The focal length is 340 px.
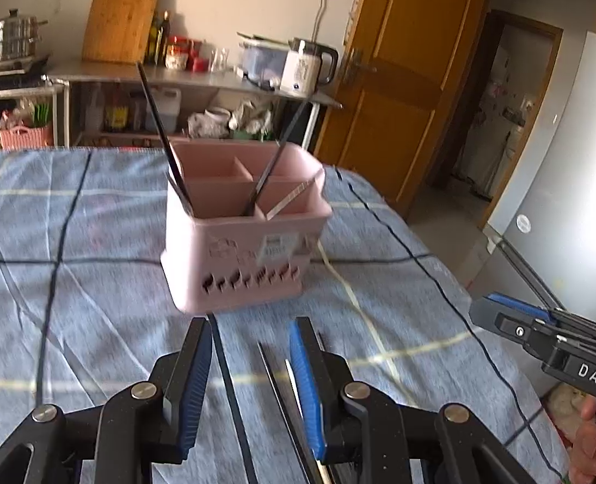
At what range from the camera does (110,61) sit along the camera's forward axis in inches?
46.69

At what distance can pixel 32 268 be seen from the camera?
0.276 metres

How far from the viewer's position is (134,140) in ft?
4.773

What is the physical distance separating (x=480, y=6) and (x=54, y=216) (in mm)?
2142

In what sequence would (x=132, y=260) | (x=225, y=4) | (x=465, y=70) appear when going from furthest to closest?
(x=465, y=70) > (x=225, y=4) > (x=132, y=260)

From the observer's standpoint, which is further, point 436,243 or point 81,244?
point 436,243

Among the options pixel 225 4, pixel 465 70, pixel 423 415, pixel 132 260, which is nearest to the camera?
pixel 423 415

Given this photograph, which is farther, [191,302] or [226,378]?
[191,302]

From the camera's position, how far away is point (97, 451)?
1.97 inches

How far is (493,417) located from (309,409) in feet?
1.162

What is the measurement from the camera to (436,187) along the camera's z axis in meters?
3.266

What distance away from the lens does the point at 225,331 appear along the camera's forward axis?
308mm

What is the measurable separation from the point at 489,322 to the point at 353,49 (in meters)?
1.470

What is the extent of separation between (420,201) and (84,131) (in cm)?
257.9

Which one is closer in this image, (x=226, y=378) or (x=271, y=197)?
(x=226, y=378)

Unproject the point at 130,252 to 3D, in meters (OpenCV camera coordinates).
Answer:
(-0.190, 0.012, 0.348)

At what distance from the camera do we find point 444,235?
7.912 ft

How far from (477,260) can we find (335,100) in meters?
1.632

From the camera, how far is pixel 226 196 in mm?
304

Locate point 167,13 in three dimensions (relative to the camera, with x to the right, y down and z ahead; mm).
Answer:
(-567, -1071, 1198)

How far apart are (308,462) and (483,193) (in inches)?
164.39

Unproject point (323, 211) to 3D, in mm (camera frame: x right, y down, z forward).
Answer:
(26, -31, 342)

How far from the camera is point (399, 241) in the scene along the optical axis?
0.550 metres
